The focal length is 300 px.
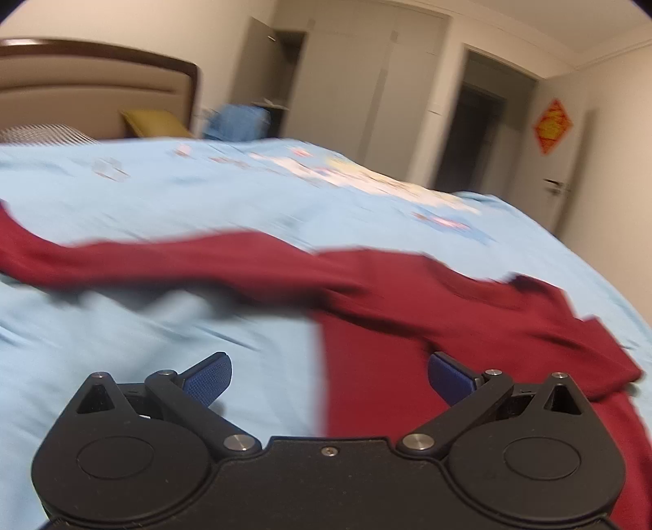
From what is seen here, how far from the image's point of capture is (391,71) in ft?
7.458

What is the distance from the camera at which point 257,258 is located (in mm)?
284

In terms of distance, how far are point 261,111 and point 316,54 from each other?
0.833 m

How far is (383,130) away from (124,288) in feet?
9.090

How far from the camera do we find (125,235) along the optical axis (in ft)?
0.997

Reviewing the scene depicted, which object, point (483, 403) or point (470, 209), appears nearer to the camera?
point (483, 403)

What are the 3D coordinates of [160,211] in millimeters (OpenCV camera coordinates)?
(-249, -101, 393)

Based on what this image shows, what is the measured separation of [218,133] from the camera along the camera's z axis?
224.8 centimetres

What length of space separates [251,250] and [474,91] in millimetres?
4279

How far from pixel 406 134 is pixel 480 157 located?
187.6 centimetres

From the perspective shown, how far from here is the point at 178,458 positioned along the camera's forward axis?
0.051 metres

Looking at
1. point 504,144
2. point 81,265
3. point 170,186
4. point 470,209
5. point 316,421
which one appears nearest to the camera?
point 316,421

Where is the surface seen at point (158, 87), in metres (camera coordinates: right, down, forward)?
(-1.032, -1.162, 1.354)

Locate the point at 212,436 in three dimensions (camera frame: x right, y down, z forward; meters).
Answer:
(-0.028, 0.037, 0.062)

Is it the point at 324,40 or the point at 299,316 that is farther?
the point at 324,40

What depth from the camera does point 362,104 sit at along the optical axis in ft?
8.049

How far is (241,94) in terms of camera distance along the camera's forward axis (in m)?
2.470

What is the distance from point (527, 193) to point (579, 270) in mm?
1886

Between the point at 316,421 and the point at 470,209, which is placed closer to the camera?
the point at 316,421

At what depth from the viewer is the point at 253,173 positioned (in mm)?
791

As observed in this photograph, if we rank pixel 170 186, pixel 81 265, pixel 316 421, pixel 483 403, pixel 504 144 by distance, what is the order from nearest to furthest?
pixel 483 403
pixel 316 421
pixel 81 265
pixel 170 186
pixel 504 144

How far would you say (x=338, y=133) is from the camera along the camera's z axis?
2611mm

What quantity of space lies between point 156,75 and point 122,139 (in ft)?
1.558
